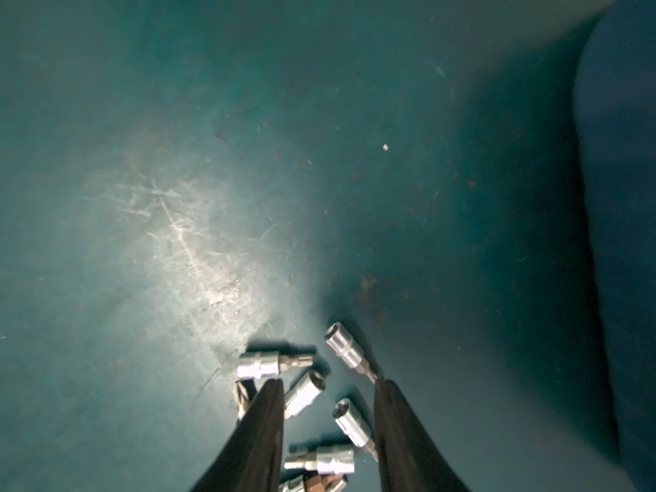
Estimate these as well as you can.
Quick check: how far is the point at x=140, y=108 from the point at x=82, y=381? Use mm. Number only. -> 129
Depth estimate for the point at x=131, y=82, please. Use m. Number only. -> 0.119
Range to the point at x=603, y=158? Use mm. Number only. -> 110
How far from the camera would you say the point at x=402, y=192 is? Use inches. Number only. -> 5.0
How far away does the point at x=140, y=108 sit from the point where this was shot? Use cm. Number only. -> 12.1
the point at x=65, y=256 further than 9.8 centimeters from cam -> Yes
